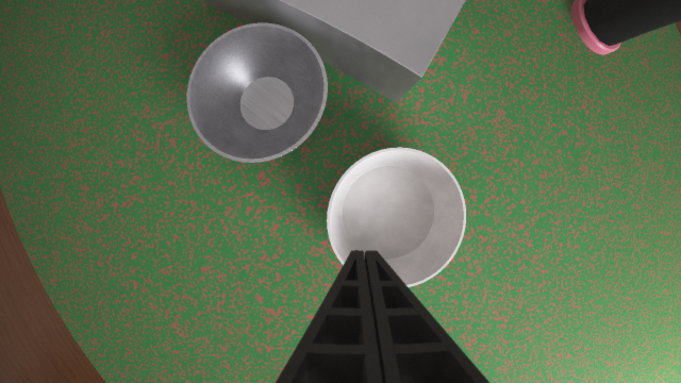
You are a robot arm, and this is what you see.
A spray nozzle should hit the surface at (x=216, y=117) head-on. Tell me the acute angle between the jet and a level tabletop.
32 degrees
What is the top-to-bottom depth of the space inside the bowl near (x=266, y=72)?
59 mm
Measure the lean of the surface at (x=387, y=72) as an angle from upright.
0 degrees
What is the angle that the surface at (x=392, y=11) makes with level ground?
0 degrees
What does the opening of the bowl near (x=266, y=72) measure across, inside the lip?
119 mm
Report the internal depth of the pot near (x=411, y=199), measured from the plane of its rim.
50 mm
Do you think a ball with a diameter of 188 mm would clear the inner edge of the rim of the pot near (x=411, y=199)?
no
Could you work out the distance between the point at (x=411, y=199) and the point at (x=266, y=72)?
198 mm
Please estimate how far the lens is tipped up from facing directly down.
4 degrees
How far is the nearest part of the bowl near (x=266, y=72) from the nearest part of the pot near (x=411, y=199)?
43 mm
